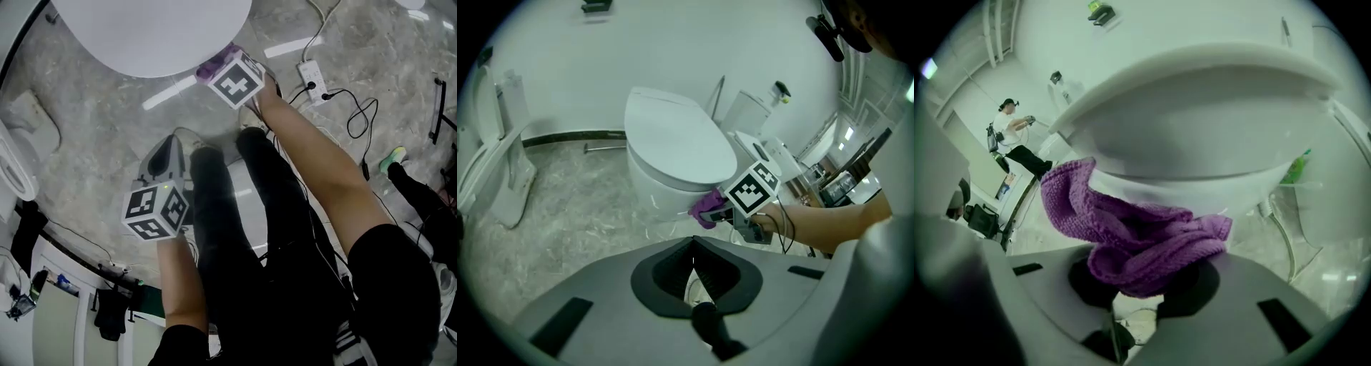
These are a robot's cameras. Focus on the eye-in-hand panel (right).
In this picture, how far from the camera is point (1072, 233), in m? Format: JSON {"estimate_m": 0.061}
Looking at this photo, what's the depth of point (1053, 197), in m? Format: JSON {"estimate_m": 0.058}
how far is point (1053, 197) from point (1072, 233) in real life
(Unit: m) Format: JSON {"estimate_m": 0.028}
